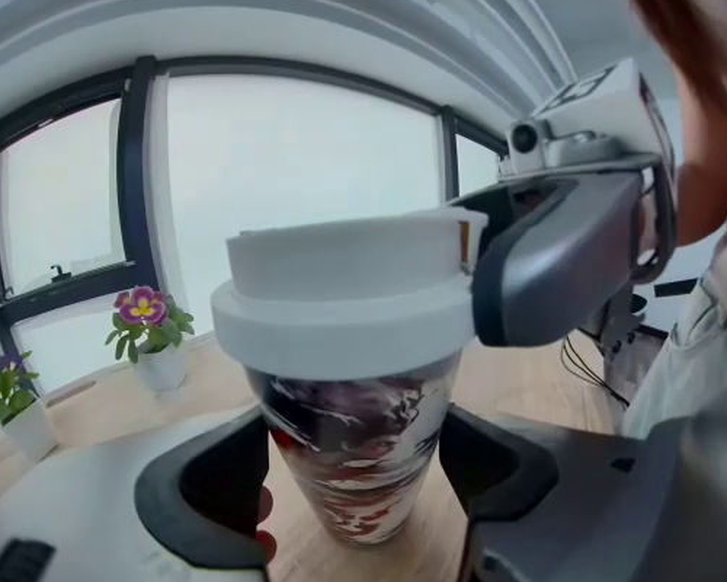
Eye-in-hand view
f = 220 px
In this image, the depth of the spot at (154,304) is roughly 22.0 cm.
Of the pair the spot at (378,400) and the spot at (409,153), the one farther out is the spot at (409,153).
Seen from the camera, the spot at (246,396) lies at a depth of 24.4 cm.
The straight-line distance between the spot at (409,153) and the spot at (425,168) is 15.0 cm.
In this photo, of the spot at (327,354) and the spot at (425,168), the more distant one is the spot at (425,168).
